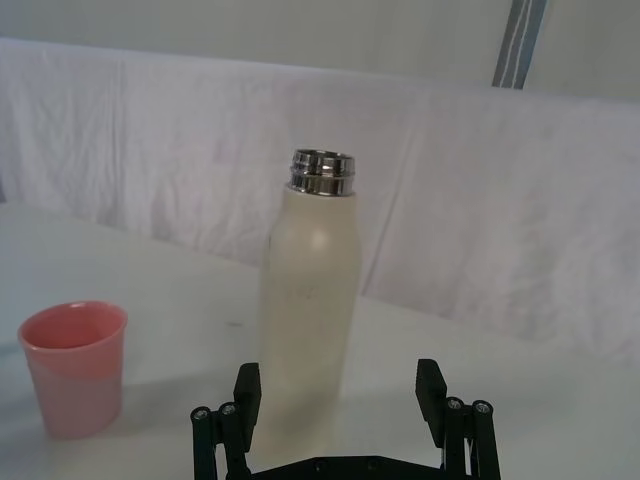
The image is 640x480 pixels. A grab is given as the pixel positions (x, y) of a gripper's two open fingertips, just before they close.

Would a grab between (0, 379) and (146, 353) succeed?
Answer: Yes

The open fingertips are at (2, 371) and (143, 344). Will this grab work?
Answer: Yes

